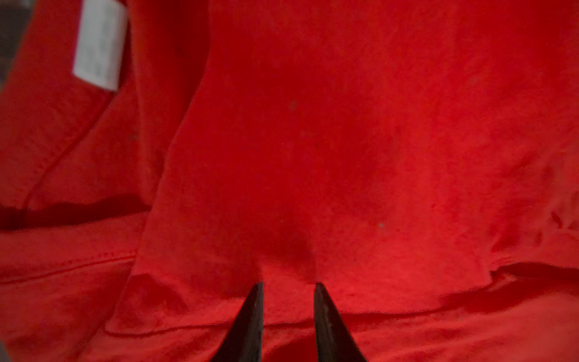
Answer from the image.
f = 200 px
To end up at the red cloth at (362, 157), should the white label be nudged left or right? -> right
The white label won't move. To reach it, does the red cloth at (362, 157) go up or down in the image? -> up
